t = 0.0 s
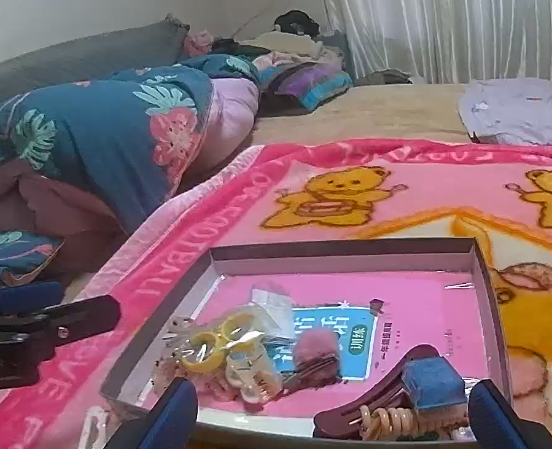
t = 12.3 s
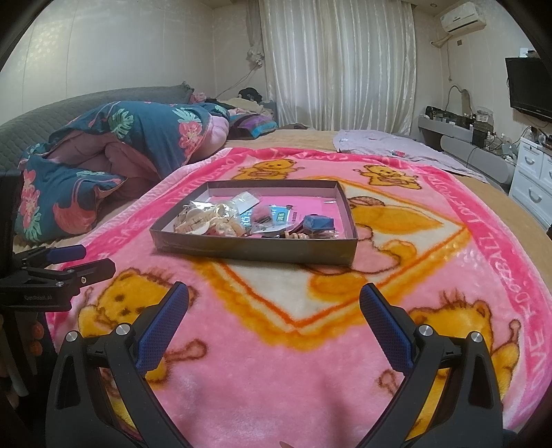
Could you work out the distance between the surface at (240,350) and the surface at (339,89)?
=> 2898 millimetres
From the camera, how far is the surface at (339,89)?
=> 2208 millimetres
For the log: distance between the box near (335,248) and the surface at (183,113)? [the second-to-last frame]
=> 438 millimetres
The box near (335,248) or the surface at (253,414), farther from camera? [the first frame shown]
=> the box near (335,248)
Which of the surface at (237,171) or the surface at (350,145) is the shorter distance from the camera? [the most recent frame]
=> the surface at (237,171)
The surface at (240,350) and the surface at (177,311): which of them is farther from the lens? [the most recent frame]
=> the surface at (240,350)
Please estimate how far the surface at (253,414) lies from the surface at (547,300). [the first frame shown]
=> 282 millimetres
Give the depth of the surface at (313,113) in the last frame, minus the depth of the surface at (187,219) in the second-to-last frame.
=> 1868 millimetres
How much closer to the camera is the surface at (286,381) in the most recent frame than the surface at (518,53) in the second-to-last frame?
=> 1910 millimetres
